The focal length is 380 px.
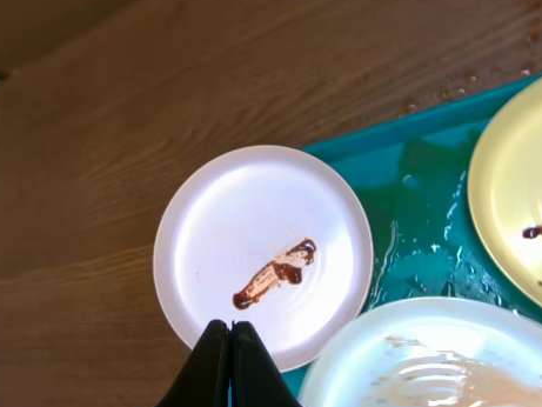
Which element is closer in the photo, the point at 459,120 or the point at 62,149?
the point at 459,120

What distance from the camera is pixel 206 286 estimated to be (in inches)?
13.09

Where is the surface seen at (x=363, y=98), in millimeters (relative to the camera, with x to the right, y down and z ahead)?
(82, -94, 353)

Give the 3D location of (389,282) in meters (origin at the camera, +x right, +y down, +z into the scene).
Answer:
(0.087, 0.059, 0.295)

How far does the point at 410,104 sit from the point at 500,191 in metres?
0.10

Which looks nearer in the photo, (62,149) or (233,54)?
(233,54)

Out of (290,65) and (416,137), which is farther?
(290,65)

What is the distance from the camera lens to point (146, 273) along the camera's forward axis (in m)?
0.39

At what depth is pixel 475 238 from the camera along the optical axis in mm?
284

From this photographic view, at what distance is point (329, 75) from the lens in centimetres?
37.3

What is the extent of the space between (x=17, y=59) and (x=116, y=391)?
612mm

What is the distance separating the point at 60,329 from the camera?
41.1 centimetres

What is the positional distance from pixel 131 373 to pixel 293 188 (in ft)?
0.79

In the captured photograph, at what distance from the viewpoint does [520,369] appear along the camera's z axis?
0.24 m

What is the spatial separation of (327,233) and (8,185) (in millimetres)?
495

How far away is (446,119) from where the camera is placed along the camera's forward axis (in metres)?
0.31

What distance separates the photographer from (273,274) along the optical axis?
31.9 centimetres

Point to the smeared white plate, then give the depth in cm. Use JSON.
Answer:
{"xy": [262, 257], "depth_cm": 32.6}
